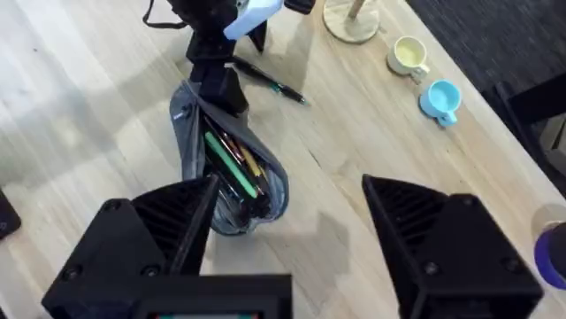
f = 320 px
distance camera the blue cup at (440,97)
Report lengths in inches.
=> 20.9 in.
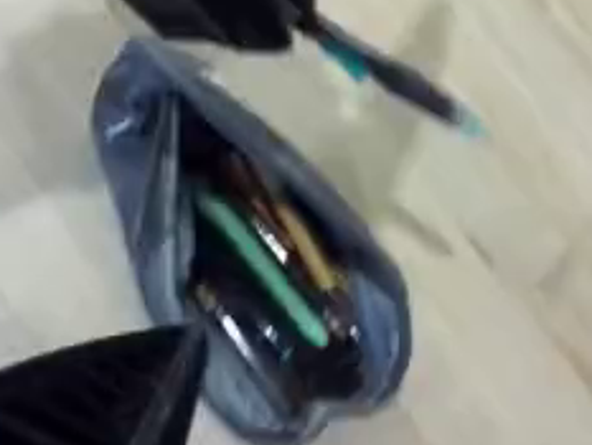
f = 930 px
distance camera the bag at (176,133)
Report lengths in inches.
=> 17.6 in.
